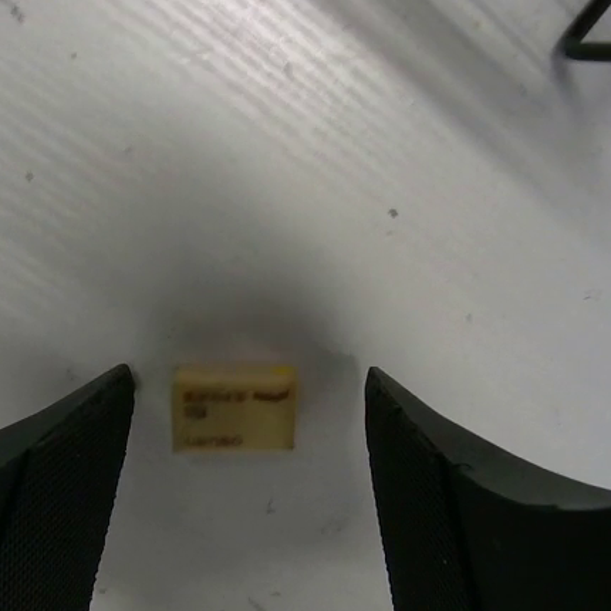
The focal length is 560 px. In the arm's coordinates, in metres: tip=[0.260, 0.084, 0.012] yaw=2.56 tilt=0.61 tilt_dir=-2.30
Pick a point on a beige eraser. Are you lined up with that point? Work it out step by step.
Beige eraser: pixel (230, 408)
Where the gripper would land if it went straight down: (246, 380)
Offset right in the image: about -0.005 m
Offset up in the image: about -0.005 m
Image right, in the arm's axes = (cos(yaw), sin(yaw)) = (cos(2.56), sin(2.56)) = (-0.836, 0.549)
Image up, in the arm's axes = (-sin(yaw), cos(yaw)) = (-0.549, -0.836)
Move = offset right * image right + offset up * image up = -0.005 * (-0.836, 0.549) + (-0.005) * (-0.549, -0.836) = (0.007, 0.001) m
Goal = tip + move = (0.260, 0.084) + (0.007, 0.001) = (0.267, 0.085) m
Distance to move = sqrt(0.007^2 + 0.001^2) = 0.007 m
Lined up (within 0.02 m)? 0.007 < 0.02, so yes
